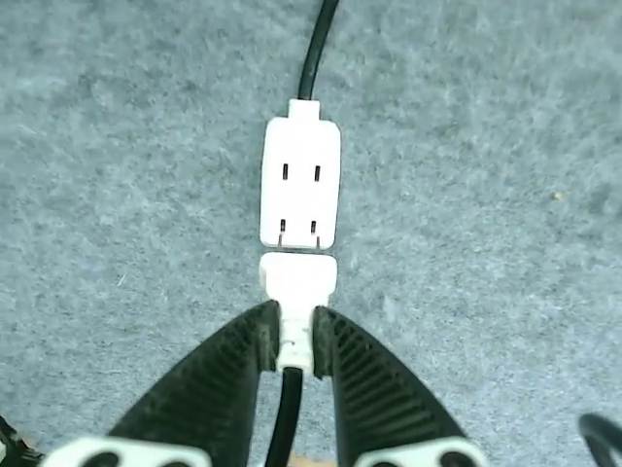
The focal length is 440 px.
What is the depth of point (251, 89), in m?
0.170
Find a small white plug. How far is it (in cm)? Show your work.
Pixel: (282, 271)
Endpoints: (293, 367), (299, 254)
Span in pixels = sqrt((299 - 293)^2 + (367 - 254)^2) = 113 px
Physical span ≈ 3.4 cm
Distance from the camera = focal length * physical span / span in pixels = 440 * 3.4 / 113 = 13.2 cm
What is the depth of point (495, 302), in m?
0.205
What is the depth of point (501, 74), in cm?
16.5
